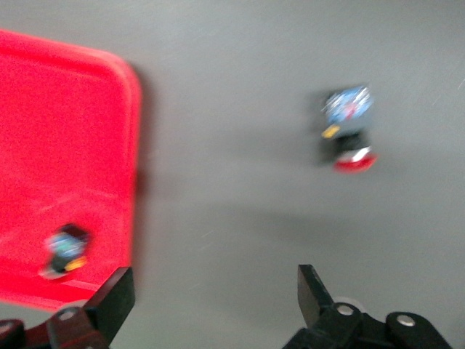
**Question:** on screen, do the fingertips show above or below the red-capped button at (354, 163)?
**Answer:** below

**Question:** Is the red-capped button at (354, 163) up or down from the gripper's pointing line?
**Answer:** up

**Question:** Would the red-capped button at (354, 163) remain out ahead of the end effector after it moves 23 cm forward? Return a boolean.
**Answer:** false

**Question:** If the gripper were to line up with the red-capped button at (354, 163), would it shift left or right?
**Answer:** right

